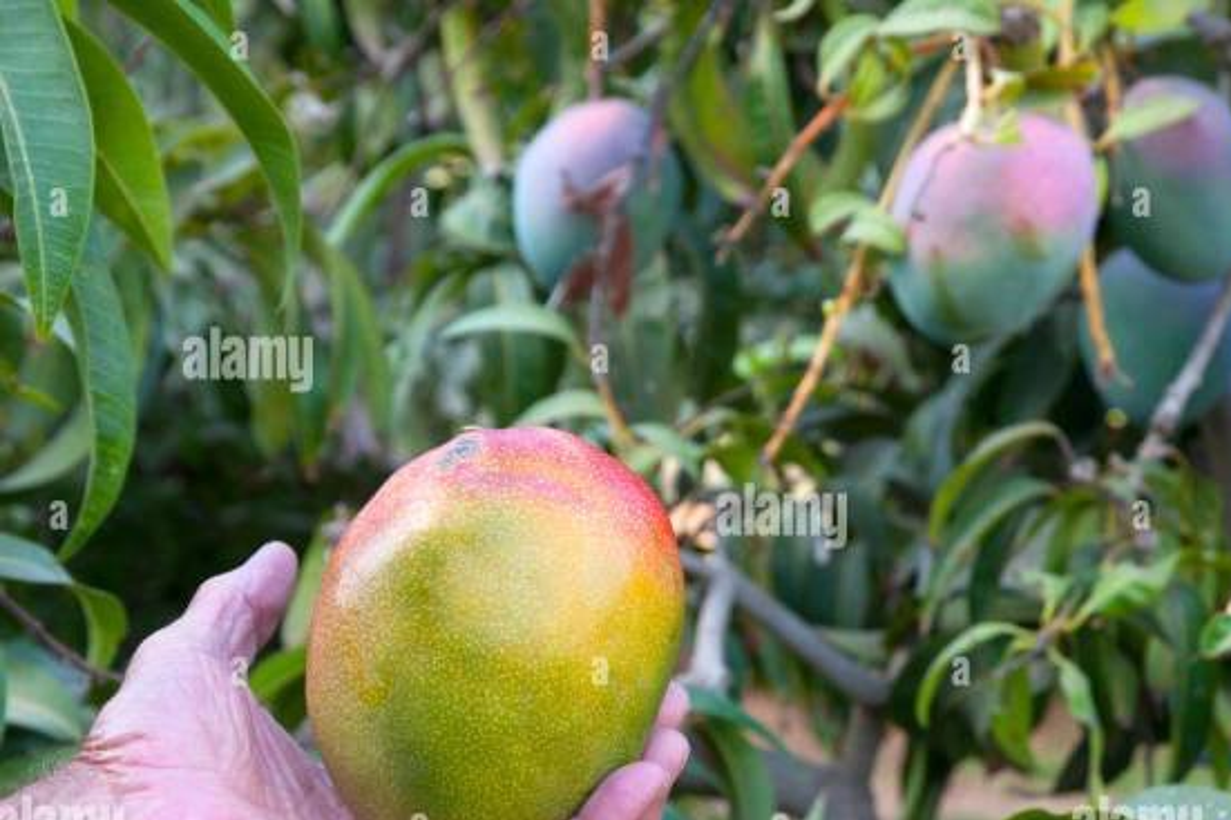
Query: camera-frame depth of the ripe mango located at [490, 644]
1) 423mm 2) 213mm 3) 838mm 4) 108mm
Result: 3) 838mm
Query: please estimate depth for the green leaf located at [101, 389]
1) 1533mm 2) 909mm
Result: 2) 909mm
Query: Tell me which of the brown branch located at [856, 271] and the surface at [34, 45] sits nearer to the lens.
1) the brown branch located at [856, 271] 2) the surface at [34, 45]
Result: 2) the surface at [34, 45]
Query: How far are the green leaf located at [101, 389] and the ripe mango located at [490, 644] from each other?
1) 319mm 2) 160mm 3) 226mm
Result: 2) 160mm
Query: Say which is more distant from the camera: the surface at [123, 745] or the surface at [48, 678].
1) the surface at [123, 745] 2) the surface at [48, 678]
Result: 2) the surface at [48, 678]
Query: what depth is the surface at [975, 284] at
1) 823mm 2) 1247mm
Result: 2) 1247mm
